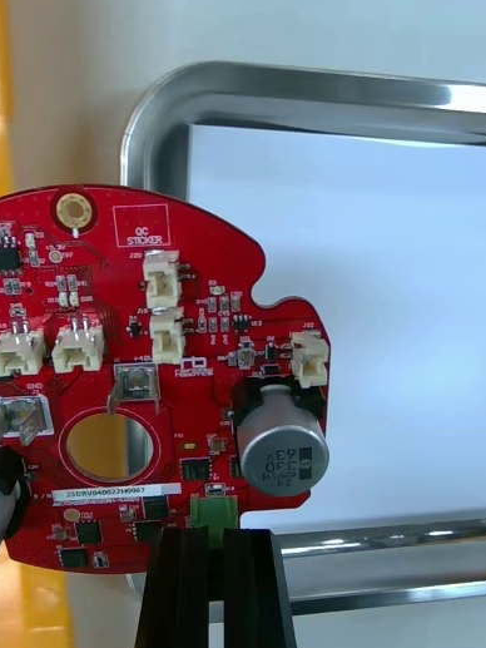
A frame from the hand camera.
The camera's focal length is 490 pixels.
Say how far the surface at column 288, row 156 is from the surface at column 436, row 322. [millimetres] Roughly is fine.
117 millimeters.
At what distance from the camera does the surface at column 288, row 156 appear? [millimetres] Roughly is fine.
225 millimeters.
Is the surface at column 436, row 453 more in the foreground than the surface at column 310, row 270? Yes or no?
No.
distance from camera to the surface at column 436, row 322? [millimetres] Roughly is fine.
261 millimeters.
